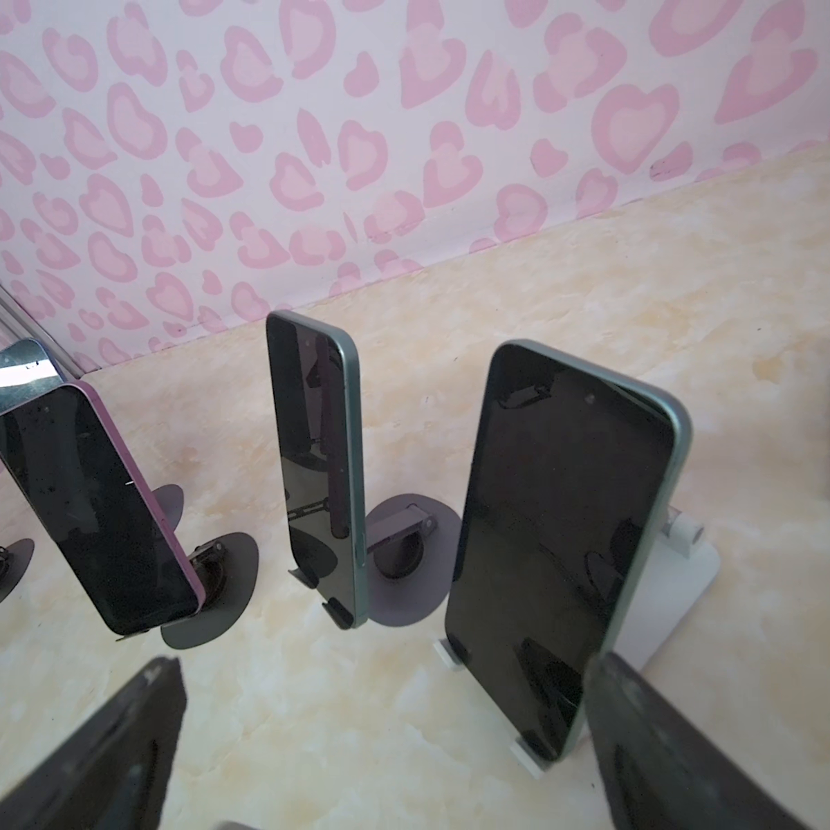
Viewed in portrait after an anticlockwise quarter-turn, does the white stand at pixel (681, 566) lie toward the bottom or top?
Top
Would swinging the camera left bring the white stand at pixel (681, 566) closer to the middle of the image?
No
Suppose the image is cut in two down the middle and only the right piece is saved. Is the purple-edged phone in the saved piece?
No
